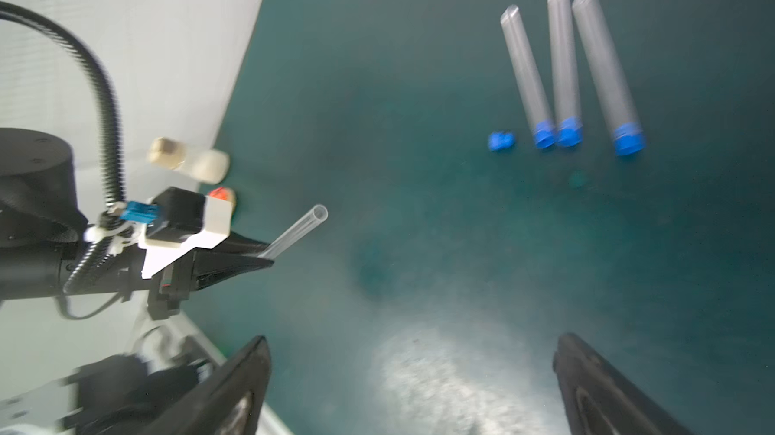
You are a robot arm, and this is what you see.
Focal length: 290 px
To be aimed dead at the blue stopper at 628,138, I should move in my camera view up.
The distance from the camera to the blue stopper at 628,138 comes out to 23.7 cm.
Seen from the wrist camera, the blue stopper at 628,138 is offset from the fingertips by 17.4 cm to the right.
